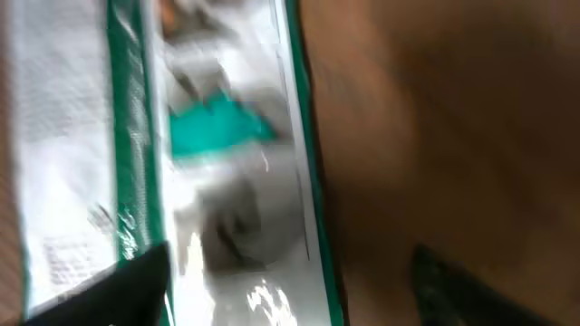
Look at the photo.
- How much do the fingers need to go left or right to get in line with the package?
(1) right 5.4 cm
(2) left 5.4 cm
- 2
- Suppose you drive the end effector forward by 7 cm. Would you still come up short of the package?
(1) No
(2) Yes
- 1
- In image space from the wrist cam, does the gripper go up or down toward the package?
(1) down
(2) up
- 2
